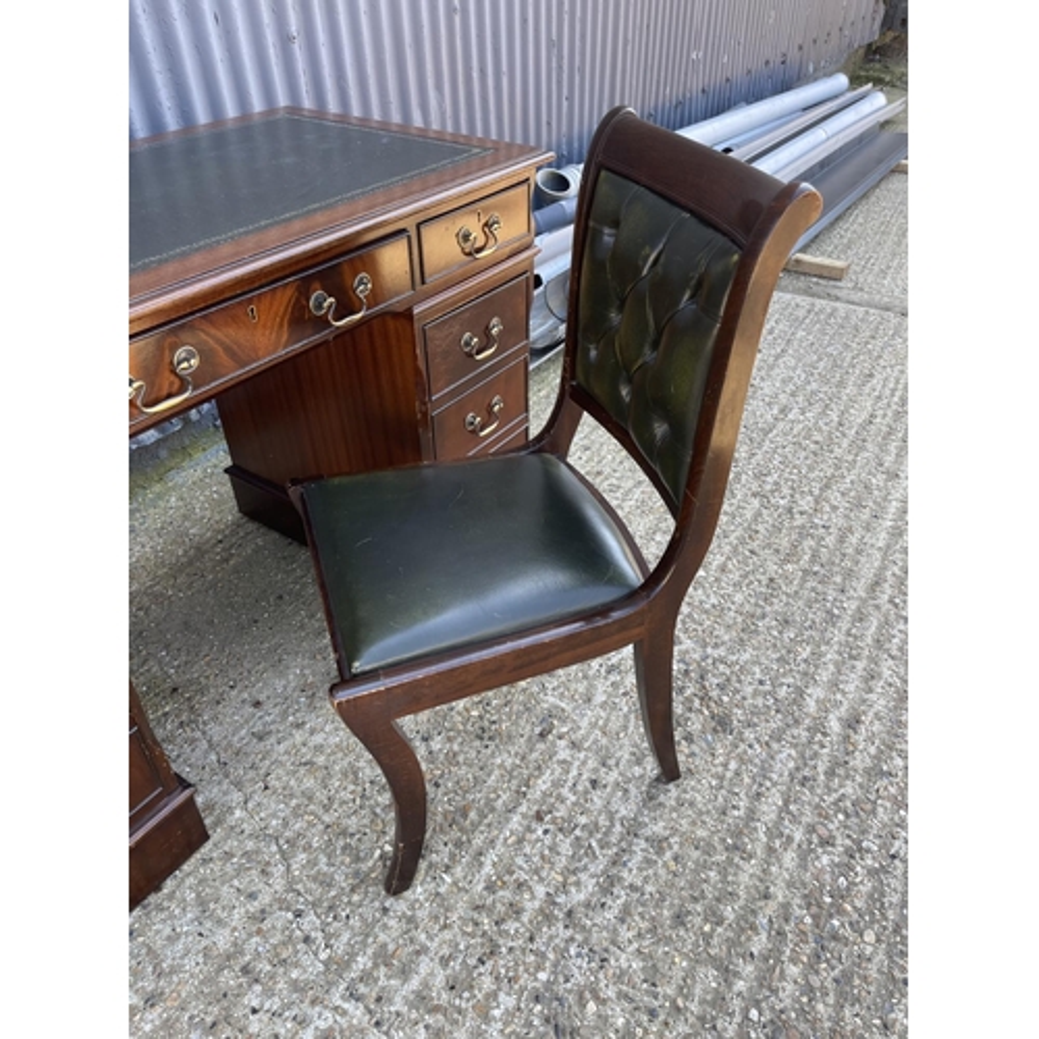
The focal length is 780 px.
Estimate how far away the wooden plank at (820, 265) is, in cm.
352.7
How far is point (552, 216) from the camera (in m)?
2.555
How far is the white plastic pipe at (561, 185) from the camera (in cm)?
257.0
